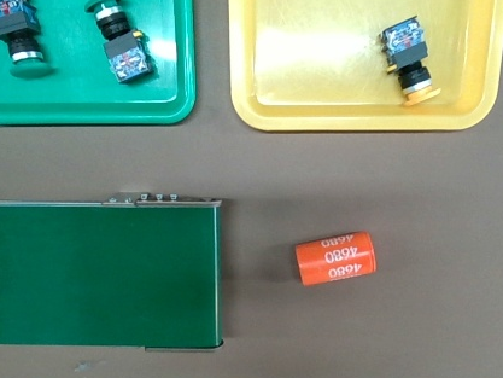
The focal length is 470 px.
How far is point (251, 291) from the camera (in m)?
0.551
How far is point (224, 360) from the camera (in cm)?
57.5
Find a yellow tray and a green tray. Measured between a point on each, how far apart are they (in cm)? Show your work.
Yellow tray: pixel (310, 11), depth ≈ 46.7 cm
Green tray: pixel (82, 92), depth ≈ 49.0 cm
Offset across the image ≈ 24.9 cm
Depth offset = 49.0 − 46.7 = 2.3 cm
Total distance = √(offset across the image² + depth offset²) = √(24.9² + 2.3²) = 25.0 cm
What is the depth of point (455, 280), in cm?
54.5
